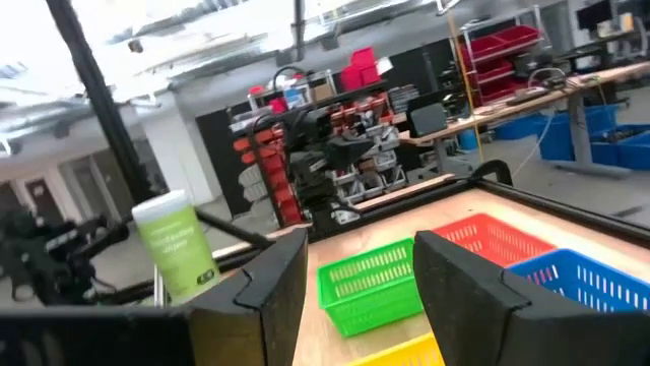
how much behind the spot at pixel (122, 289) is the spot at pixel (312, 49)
The gap is 11.6 feet.
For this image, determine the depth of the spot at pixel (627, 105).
It's about 11.3 feet away.
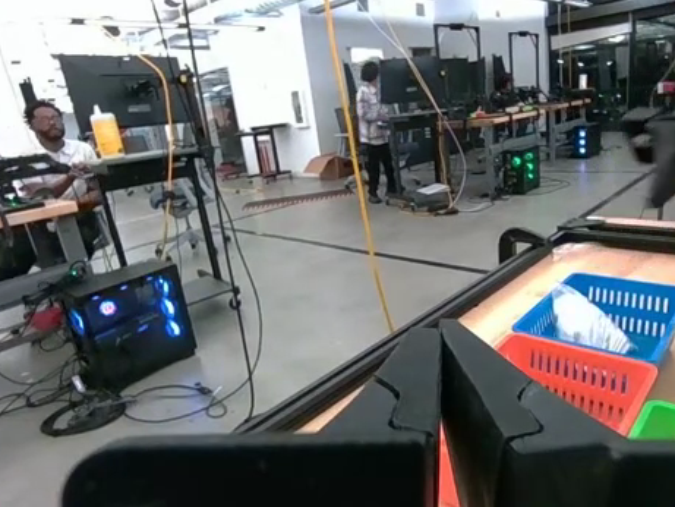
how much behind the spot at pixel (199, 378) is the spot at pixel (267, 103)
The gap is 12.5 feet.
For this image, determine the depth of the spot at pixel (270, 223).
It's about 16.2 feet away.
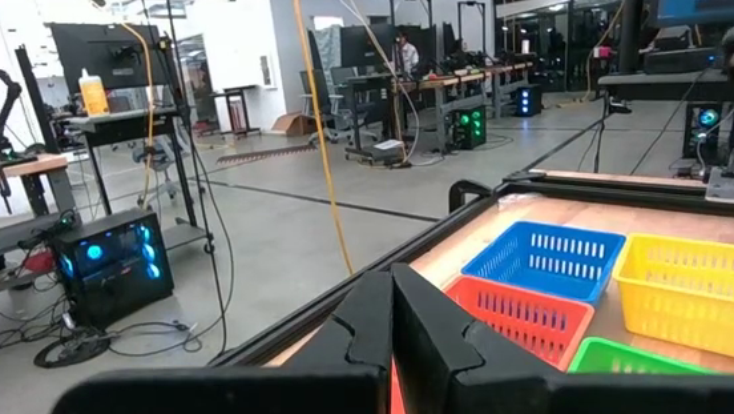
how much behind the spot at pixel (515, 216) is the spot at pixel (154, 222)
The gap is 5.5 feet.
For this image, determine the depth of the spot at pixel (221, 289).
It's about 7.6 feet away.
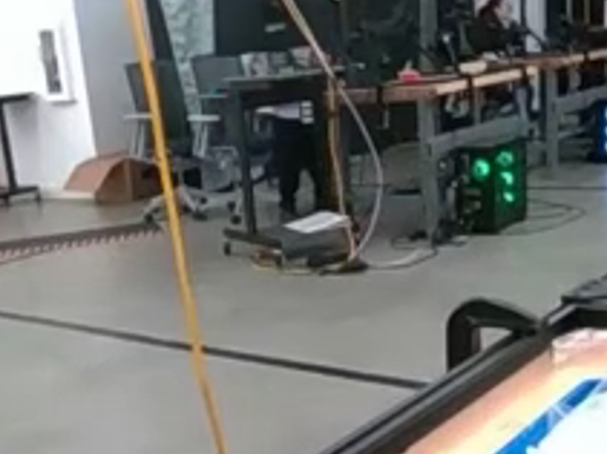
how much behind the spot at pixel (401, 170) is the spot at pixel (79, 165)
The gap is 2.9 feet.
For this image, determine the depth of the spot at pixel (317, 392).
It's about 9.3 feet away.
